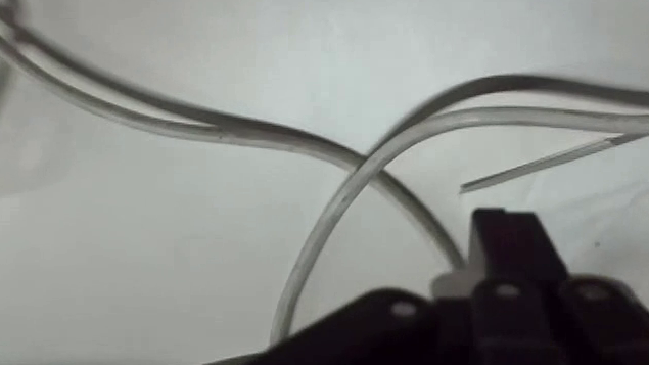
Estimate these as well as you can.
**Question:** Which sits in front relative to the camera, point (x=216, y=317) or point (x=428, y=101)?
**Answer:** point (x=428, y=101)

**Question:** Tell me the distance from the camera to point (x=65, y=333). Report lengths in cm. Leave out the unit.
**Answer:** 49.0

**Question:** How far is point (x=143, y=13) from where the picture was taken in cm? Leave out the unit.
**Answer:** 38.4

